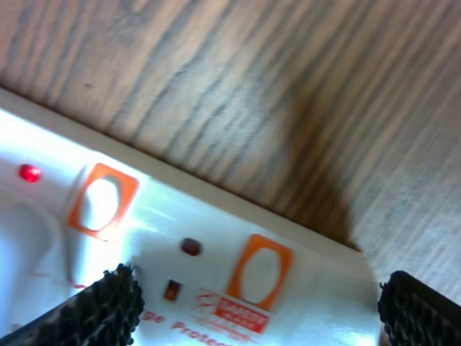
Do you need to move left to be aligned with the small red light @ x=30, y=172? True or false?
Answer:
true
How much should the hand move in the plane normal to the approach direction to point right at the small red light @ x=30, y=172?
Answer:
The gripper should go 2.8 inches left and 1.2 inches up.
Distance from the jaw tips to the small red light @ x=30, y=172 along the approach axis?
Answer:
The small red light @ x=30, y=172: 0.5 inches.
